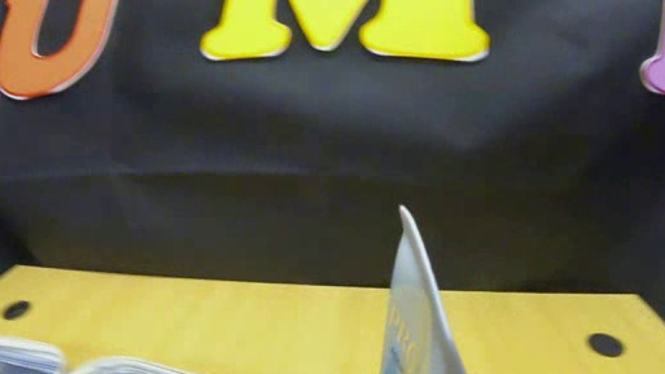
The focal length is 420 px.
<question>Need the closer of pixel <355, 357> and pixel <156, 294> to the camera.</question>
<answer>pixel <355, 357></answer>
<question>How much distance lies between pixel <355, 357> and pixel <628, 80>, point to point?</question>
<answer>approximately 20.9 inches</answer>
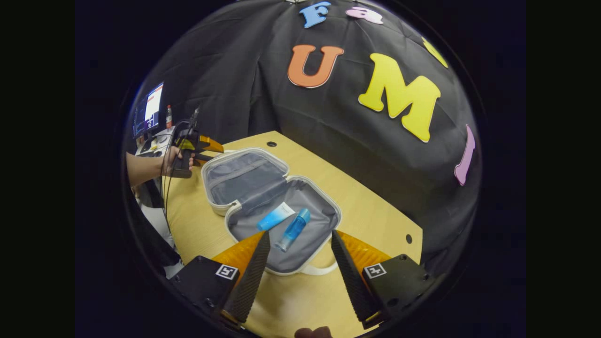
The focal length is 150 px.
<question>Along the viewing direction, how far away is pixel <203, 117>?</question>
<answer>approximately 24.9 inches</answer>
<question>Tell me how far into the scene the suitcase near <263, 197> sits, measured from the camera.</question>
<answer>approximately 14.4 inches</answer>
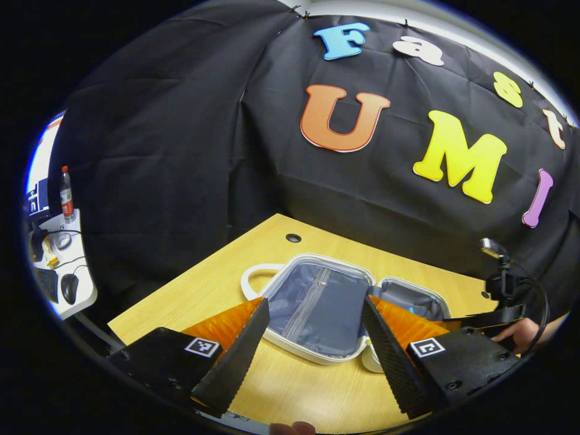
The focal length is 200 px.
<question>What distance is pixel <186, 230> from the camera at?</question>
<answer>approximately 30.4 inches</answer>
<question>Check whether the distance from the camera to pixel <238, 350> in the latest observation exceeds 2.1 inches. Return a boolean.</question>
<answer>true</answer>
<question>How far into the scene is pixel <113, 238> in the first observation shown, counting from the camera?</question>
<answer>approximately 23.4 inches</answer>
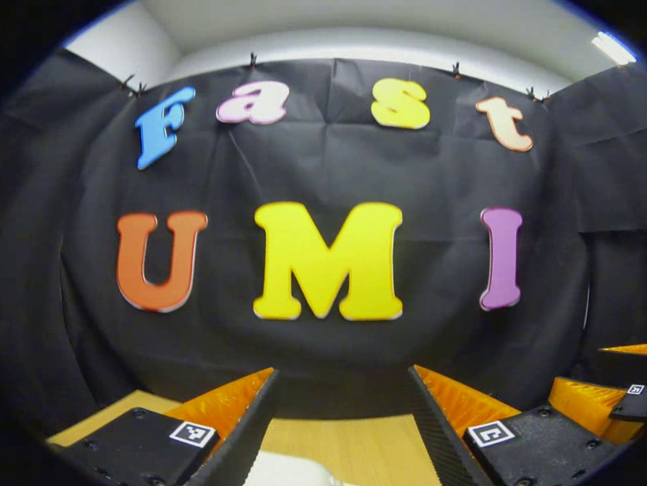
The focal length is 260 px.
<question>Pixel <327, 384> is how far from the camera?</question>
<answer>approximately 21.1 inches</answer>
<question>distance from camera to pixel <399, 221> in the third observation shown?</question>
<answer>approximately 24.4 inches</answer>
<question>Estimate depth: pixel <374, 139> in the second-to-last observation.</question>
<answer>approximately 22.4 inches</answer>
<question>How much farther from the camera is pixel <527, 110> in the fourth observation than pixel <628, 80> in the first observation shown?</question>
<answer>8.1 inches</answer>
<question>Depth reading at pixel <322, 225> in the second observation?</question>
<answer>approximately 16.1 inches</answer>
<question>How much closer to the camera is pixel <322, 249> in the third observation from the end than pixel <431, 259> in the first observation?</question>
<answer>7.6 inches</answer>
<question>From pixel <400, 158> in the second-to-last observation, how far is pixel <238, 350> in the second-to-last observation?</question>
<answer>approximately 27.3 inches</answer>
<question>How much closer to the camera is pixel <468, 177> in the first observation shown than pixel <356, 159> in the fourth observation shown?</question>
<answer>4.9 inches</answer>
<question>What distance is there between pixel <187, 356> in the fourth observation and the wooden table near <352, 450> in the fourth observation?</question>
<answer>approximately 18.8 inches</answer>
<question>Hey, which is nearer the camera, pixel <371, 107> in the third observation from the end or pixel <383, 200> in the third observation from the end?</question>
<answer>pixel <371, 107> in the third observation from the end</answer>
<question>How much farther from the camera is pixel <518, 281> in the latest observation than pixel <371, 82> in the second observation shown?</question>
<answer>5.7 inches</answer>
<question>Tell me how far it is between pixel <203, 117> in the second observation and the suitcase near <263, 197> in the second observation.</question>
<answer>approximately 26.3 inches</answer>
